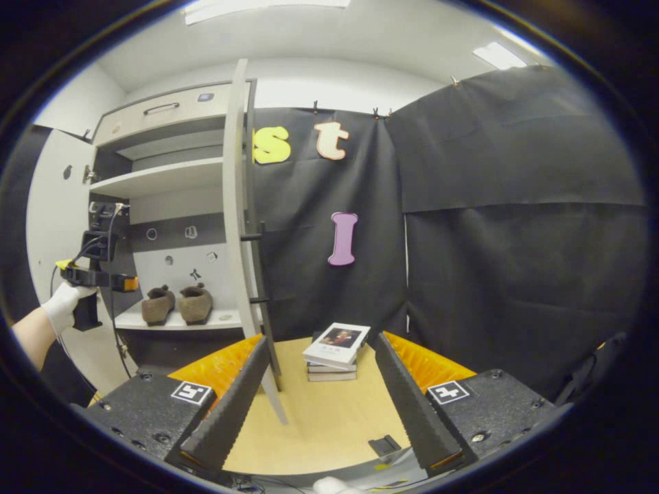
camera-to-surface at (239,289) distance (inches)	9.8
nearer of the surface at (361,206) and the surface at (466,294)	surface at (466,294)
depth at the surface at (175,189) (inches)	23.1
